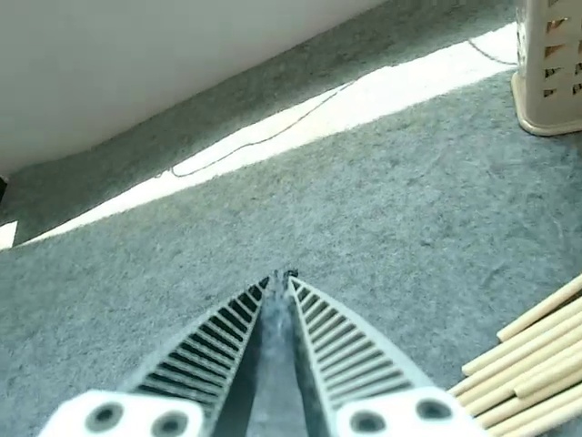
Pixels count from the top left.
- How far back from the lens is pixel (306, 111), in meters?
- ~0.398 m
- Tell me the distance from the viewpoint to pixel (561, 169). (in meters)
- ~0.255 m
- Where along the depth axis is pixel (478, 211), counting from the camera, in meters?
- ~0.263 m
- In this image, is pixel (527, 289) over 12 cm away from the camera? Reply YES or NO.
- YES
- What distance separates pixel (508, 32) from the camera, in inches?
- ~13.5 in
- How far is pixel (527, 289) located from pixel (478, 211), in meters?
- ~0.058 m
